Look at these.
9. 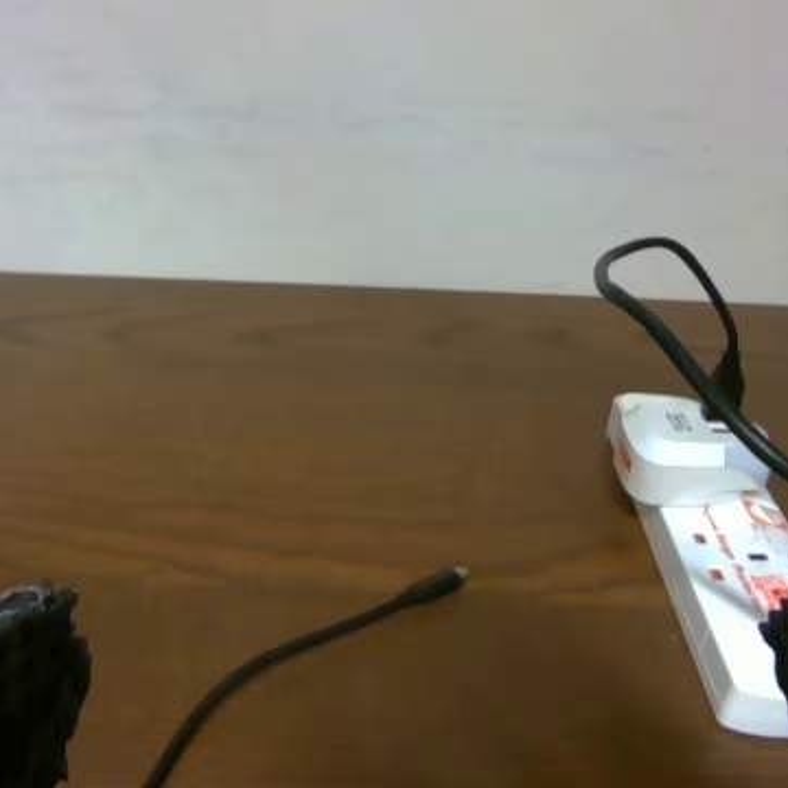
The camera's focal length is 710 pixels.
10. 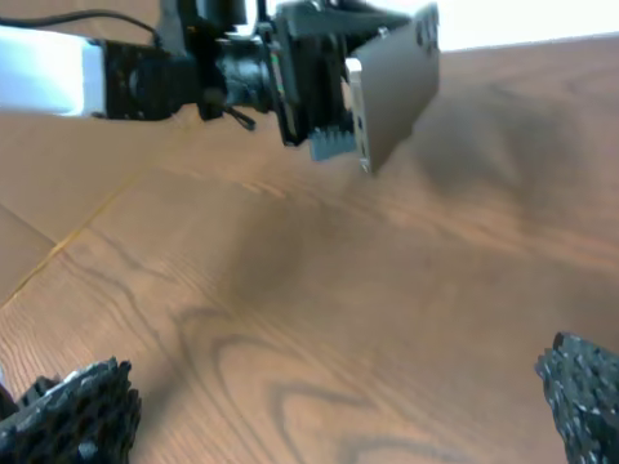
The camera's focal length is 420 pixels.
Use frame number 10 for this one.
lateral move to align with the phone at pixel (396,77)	right: 5cm
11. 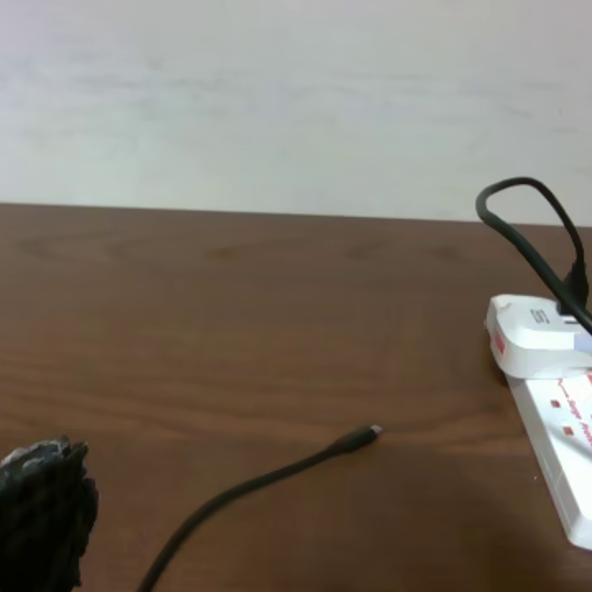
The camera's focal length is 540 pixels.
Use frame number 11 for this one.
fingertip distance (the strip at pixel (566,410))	25cm
